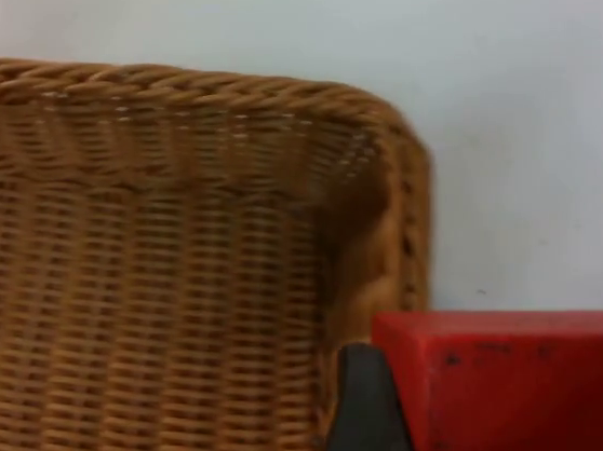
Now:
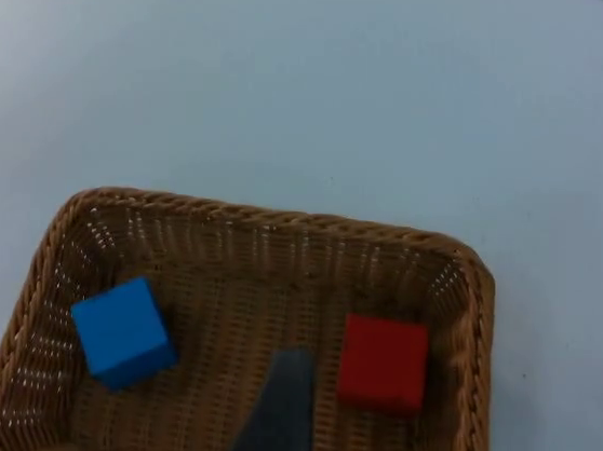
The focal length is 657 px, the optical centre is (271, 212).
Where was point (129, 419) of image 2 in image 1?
out of view
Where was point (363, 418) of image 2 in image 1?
[239, 385]
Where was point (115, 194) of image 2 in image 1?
out of view
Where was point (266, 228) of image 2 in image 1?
[48, 96]
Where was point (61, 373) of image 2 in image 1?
out of view
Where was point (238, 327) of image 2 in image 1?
[39, 260]
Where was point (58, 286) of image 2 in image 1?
out of view
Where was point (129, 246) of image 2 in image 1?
out of view
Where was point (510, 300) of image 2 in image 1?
[461, 178]
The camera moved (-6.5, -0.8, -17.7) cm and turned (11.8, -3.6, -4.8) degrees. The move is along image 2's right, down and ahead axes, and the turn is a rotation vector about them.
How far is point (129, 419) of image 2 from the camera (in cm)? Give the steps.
Same point in image 1: out of view, so can't triangulate
Depth by eye ≈ 44.1 cm
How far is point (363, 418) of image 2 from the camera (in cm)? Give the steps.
Same point in image 1: (239, 385)
Lens distortion: small
With the camera's turn undone = (239, 385) rotated by (-11.8, 3.6, 4.8) degrees = (258, 538)
Shift in y = 538 − 418 = 120 px
Pixels from centre = 538 − 212 = 326 px
Depth = (focal length × move down − pixels from centre × move ahead) ÷ shift = (657 × (-0.8) − 326 × (-17.7)) ÷ 120 = (-525.6 − (-5770.2)) ÷ 120 = 5244.6 ÷ 120 = 43.7 cm
